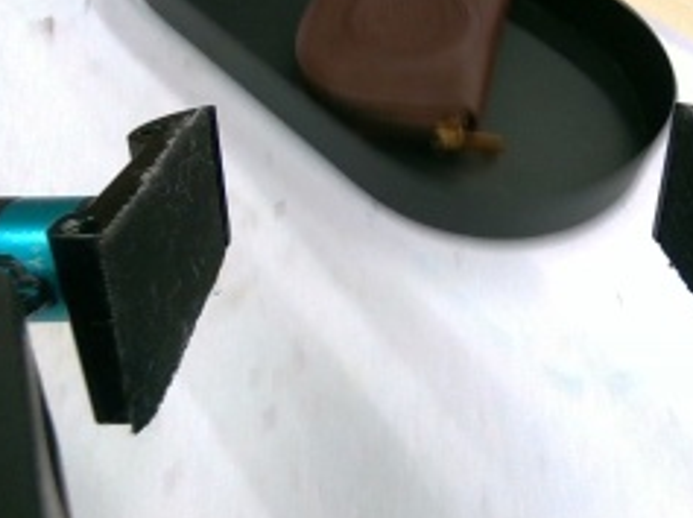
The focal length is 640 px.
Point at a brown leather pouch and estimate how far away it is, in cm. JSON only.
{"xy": [402, 19], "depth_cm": 27.6}
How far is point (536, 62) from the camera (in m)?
0.31
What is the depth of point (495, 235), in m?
0.24
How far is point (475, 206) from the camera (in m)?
0.23
